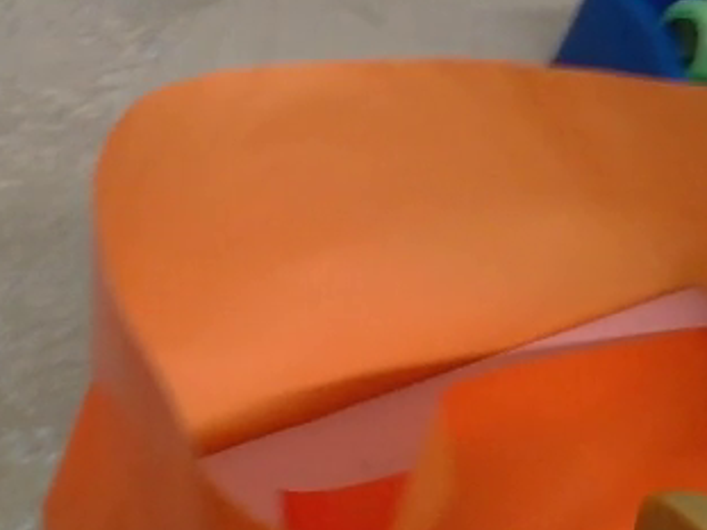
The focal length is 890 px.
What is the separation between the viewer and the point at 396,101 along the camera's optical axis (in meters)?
0.14

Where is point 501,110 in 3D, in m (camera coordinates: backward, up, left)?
(-0.145, 0.025, -0.023)

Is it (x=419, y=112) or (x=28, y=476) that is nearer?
(x=419, y=112)

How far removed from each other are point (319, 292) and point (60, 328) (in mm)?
204

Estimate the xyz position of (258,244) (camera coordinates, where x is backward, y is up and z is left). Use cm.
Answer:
(-13.8, 0.3, 1.5)

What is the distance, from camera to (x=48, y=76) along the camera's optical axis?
16.33 inches

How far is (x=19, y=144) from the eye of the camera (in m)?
0.38

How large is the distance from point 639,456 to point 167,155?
0.10 metres

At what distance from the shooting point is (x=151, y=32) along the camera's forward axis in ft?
1.50

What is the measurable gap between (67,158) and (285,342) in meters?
0.27

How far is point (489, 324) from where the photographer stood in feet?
0.56

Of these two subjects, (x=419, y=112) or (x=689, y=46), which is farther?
(x=689, y=46)

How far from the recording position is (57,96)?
0.41 m

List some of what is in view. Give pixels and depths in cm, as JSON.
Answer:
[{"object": "paper", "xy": [435, 201], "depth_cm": 15.2}, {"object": "gift box", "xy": [549, 355], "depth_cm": 17.6}]

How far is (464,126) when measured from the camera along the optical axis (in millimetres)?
144

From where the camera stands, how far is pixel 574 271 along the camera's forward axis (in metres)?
0.18

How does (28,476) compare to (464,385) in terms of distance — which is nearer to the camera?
(464,385)

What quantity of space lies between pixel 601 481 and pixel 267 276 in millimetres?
66
